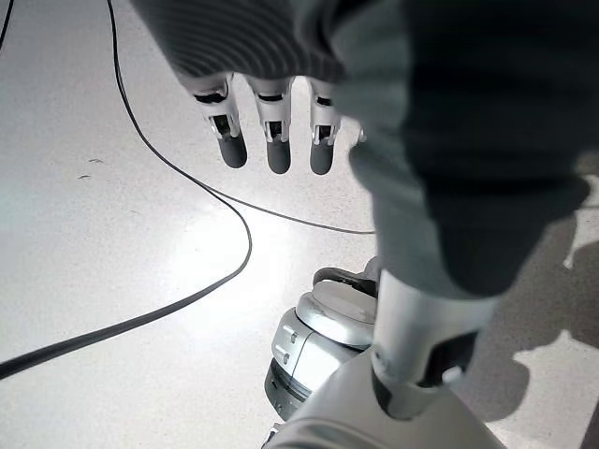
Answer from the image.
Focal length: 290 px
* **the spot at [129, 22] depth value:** 25 in
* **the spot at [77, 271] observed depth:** 27 in
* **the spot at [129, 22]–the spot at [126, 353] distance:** 29 in
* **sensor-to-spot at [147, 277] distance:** 25 in
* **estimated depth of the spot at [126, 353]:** 26 in
